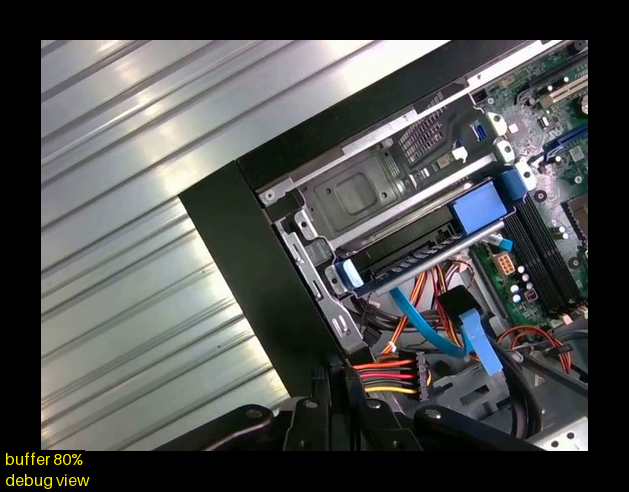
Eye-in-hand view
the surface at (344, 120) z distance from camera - 174 mm.
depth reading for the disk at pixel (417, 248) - 196 mm.
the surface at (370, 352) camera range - 183 mm.
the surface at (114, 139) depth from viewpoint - 350 mm.
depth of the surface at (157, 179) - 352 mm.
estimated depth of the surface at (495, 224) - 201 mm.
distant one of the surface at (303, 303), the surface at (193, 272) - The surface at (193, 272).
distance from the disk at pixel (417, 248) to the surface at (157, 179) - 282 mm.
